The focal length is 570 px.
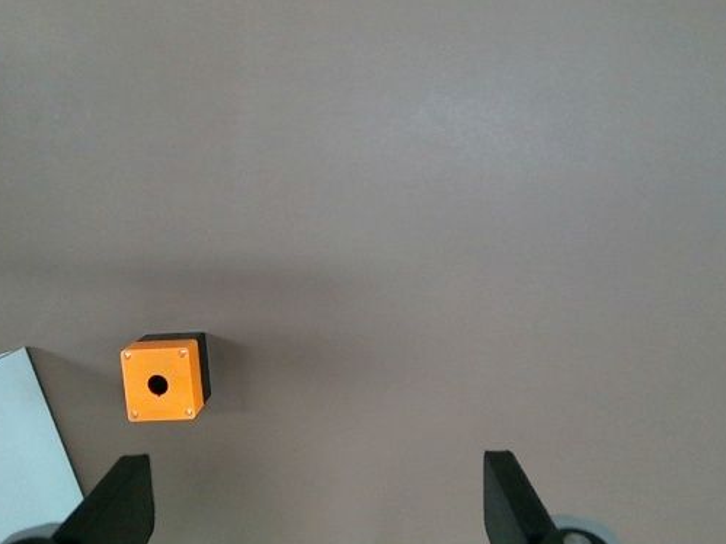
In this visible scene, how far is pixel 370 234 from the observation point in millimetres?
616

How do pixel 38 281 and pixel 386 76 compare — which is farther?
pixel 38 281

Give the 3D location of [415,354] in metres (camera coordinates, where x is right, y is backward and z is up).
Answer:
(0.059, -0.638, -0.092)

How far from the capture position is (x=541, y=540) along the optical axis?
4.42 inches

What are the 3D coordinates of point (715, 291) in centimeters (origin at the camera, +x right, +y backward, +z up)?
(38.6, -61.9, -2.1)

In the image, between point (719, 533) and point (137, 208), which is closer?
point (137, 208)

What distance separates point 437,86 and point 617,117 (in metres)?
0.193

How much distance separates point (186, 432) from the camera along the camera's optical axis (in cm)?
66.0

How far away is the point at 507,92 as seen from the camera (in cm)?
58.7

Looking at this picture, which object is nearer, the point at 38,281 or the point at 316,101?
the point at 316,101

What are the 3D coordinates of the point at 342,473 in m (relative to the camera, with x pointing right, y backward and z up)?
(-0.024, -0.665, -0.236)

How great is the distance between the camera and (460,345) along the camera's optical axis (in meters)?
0.636

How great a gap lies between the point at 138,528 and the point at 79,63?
58.9cm

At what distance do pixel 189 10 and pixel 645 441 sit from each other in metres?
0.693

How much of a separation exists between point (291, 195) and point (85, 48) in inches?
10.67

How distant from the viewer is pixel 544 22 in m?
0.574

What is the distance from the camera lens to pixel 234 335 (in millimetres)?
639

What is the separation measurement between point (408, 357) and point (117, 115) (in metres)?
0.416

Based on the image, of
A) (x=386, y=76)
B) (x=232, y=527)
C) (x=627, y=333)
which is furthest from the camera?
(x=232, y=527)

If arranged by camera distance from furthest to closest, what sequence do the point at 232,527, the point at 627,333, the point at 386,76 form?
the point at 232,527, the point at 627,333, the point at 386,76

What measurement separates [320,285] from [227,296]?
10.6 cm

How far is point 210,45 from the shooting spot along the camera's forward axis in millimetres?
585

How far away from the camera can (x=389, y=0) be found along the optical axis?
573 mm
